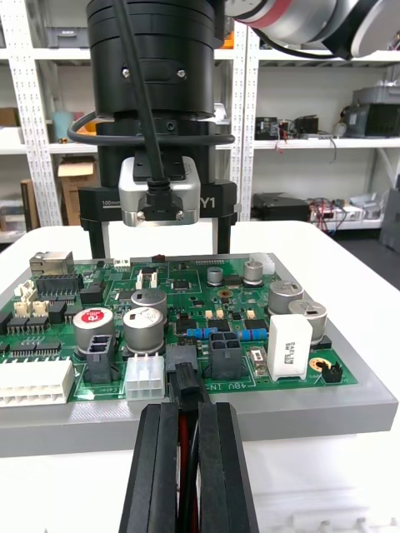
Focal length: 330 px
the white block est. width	1.7 cm
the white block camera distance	13.1 cm
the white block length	2.6 cm
